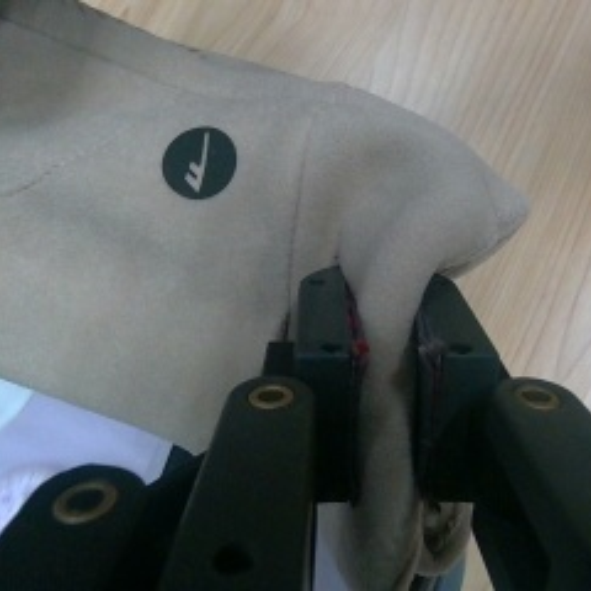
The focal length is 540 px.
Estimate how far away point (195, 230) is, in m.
0.120
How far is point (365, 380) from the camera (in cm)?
8.7
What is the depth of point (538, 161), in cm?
22.4
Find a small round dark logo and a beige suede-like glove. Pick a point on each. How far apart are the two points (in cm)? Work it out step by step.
Small round dark logo: at (200, 153), depth ≈ 12.4 cm
Beige suede-like glove: at (75, 242), depth ≈ 12.0 cm
Difference in the image plane ≈ 3.5 cm
Depth difference = 12.4 - 12.0 = 0.4 cm
Straight-line distance = sqrt(difference in the image plane^2 + depth difference^2) = sqrt(3.5^2 + 0.4^2) = 3.5 cm
